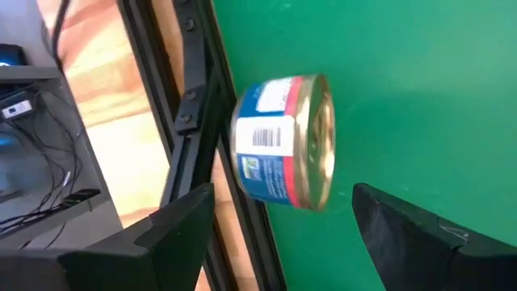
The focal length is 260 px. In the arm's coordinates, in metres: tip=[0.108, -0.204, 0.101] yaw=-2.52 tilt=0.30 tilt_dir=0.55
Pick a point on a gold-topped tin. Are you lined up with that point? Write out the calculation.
Gold-topped tin: at (287, 141)
Where the gripper would land: (297, 167)
Offset right in the image ≈ -0.006 m
Offset up in the image ≈ 0.013 m
Image right, in the arm's axes = (cos(yaw), sin(yaw)) = (cos(-2.52), sin(-2.52)) = (-0.813, -0.582)
Image up, in the arm's axes = (-sin(yaw), cos(yaw)) = (0.582, -0.813)
Move = offset right · image right + offset up · image up = -0.006 · (-0.813, -0.582) + 0.013 · (0.582, -0.813) = (0.012, -0.007) m
Target = tip + move = (0.108, -0.204) + (0.012, -0.007) = (0.120, -0.211) m
Length of the move = √(0.012² + (-0.007)²) = 0.014 m
Lined up (within 0.02 m)? 0.014 < 0.02, so yes
